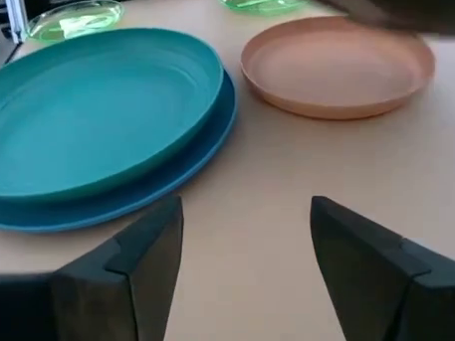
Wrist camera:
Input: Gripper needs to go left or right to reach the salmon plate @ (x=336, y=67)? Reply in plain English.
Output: My answer: right.
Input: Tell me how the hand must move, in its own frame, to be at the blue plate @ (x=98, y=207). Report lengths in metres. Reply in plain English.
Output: You'd move 0.092 m left, 0.049 m down and 0.099 m forward.
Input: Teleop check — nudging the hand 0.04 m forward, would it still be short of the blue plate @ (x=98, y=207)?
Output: yep
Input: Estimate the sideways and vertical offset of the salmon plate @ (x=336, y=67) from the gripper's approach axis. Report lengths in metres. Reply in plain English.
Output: Go 0.115 m right and 0.030 m up.
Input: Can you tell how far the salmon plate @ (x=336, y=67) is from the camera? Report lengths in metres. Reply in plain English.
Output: Around 0.348 m.
